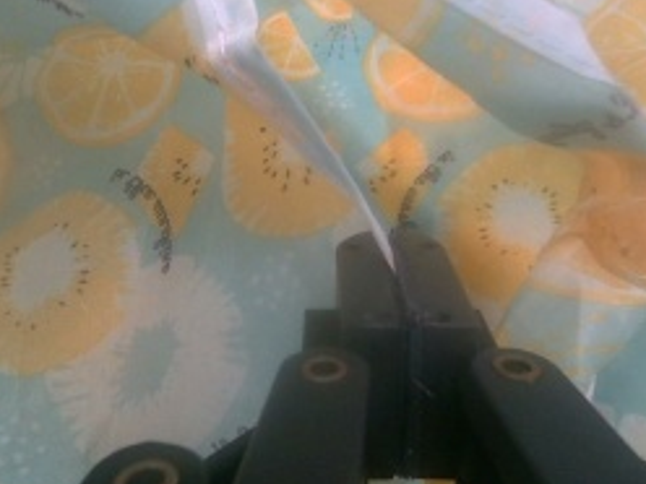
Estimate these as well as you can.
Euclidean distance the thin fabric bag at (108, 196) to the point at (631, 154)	12.9 centimetres.
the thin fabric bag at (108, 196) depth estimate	14.4 centimetres.
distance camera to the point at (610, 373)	11.0 centimetres.
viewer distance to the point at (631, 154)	13.3 centimetres.
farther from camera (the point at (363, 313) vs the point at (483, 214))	The point at (483, 214).
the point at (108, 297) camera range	13.3 centimetres.
